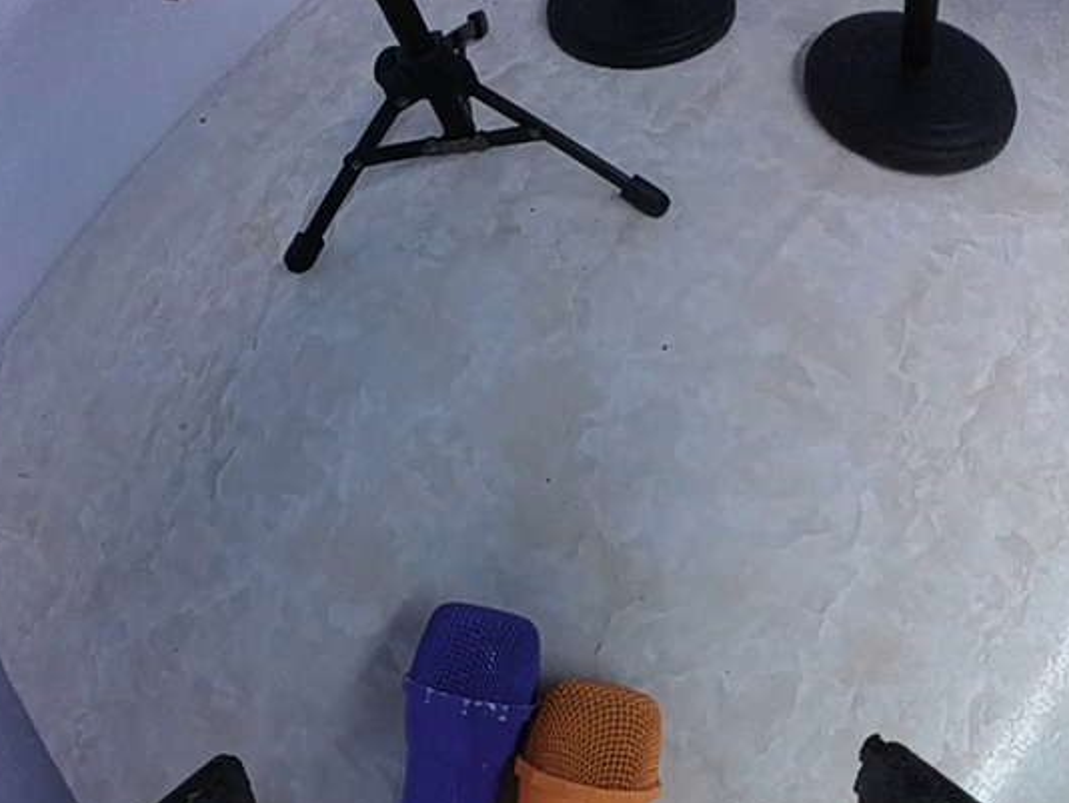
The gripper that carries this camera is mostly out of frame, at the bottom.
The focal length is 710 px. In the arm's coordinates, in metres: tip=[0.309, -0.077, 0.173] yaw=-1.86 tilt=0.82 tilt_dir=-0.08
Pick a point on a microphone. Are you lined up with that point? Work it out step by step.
Microphone: pixel (589, 765)
Where the gripper would land if lowered straight down: (645, 737)
Offset right in the image ≈ -0.017 m
Offset up in the image ≈ -0.009 m
Image right, in the arm's axes = (cos(yaw), sin(yaw)) = (cos(-1.86), sin(-1.86)) = (-0.285, -0.958)
Image up, in the arm's axes = (-sin(yaw), cos(yaw)) = (0.958, -0.285)
Move = offset right × image right + offset up × image up = -0.017 × (-0.285, -0.958) + (-0.009) × (0.958, -0.285) = (-0.004, 0.019) m
New position = tip + move = (0.309, -0.077) + (-0.004, 0.019) = (0.305, -0.058) m
Length of the move = √((-0.004)² + 0.019²) = 0.019 m
Lined up (within 0.02 m)? 0.019 < 0.02, so yes
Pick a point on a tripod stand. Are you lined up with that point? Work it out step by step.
Tripod stand: pixel (429, 67)
Where the gripper would land if lowered straight down: (645, 737)
Offset right in the image ≈ -0.070 m
Offset up in the image ≈ 0.266 m
Image right, in the arm's axes = (cos(yaw), sin(yaw)) = (cos(-1.86), sin(-1.86)) = (-0.285, -0.958)
Image up, in the arm's axes = (-sin(yaw), cos(yaw)) = (0.958, -0.285)
Move = offset right × image right + offset up × image up = -0.070 × (-0.285, -0.958) + 0.266 × (0.958, -0.285) = (0.275, -0.009) m
New position = tip + move = (0.309, -0.077) + (0.275, -0.009) = (0.584, -0.086) m
Length of the move = √(0.275² + (-0.009)²) = 0.275 m
Lined up (within 0.02 m)? 0.275 ≥ 0.02, so no
